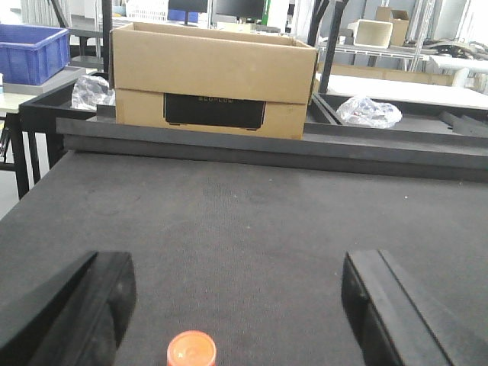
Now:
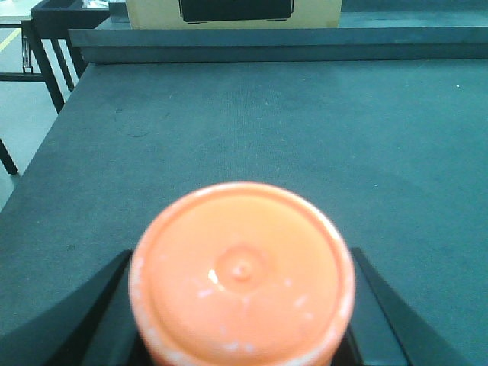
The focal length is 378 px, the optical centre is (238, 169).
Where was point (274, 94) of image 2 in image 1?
[243, 190]
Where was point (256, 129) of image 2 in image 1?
[224, 216]
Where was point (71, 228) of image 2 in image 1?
[20, 294]
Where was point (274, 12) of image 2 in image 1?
[247, 122]
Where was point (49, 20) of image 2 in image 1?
[35, 115]
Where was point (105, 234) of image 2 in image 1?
hidden
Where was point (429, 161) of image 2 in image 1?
hidden
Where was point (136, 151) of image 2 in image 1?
[103, 227]
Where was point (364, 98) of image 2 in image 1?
[325, 200]
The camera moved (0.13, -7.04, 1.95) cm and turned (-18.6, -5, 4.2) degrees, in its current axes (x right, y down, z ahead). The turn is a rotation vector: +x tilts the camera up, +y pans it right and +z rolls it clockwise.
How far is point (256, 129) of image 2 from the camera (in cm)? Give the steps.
Match in image 1: (224, 216)
Lens distortion: small
Without the rotation = (224, 216) rotated by (18.6, 5, -4.2) degrees = (256, 92)
Disparity in y = 92 − 129 = -37 px
Pixels from centre = 92 − 169 = -77 px
Depth = (focal length × move down − pixels from centre × move ahead) ÷ disparity = (378 × (-7.04) − (-77) × 1.95) ÷ (-37) = (-2661.12 − (-150.15)) ÷ (-37) = -2510.97 ÷ (-37) = 67.9 cm
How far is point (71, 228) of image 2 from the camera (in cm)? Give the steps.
Match in image 1: (20, 294)
Lens distortion: small
Without the rotation = (20, 294) rotated by (18.6, 5, -4.2) degrees = (77, 177)
Disparity in y = 177 − 228 = -51 px
Pixels from centre = 177 − 169 = 8 px
Depth = (focal length × move down − pixels from centre × move ahead) ÷ disparity = (378 × (-7.04) − 8 × 1.95) ÷ (-51) = (-2661.12 − 15.6) ÷ (-51) = -2676.72 ÷ (-51) = 52.5 cm
